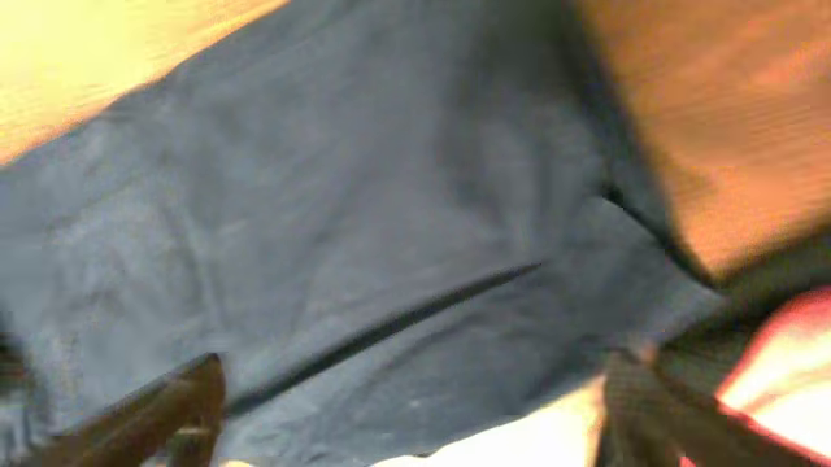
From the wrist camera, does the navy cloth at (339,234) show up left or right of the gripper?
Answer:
left
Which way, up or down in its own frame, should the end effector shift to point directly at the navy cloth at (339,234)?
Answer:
down
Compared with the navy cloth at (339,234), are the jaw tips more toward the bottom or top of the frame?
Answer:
bottom
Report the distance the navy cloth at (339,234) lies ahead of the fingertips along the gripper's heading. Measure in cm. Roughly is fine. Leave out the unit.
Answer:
17
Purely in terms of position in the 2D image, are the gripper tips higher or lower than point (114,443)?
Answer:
higher
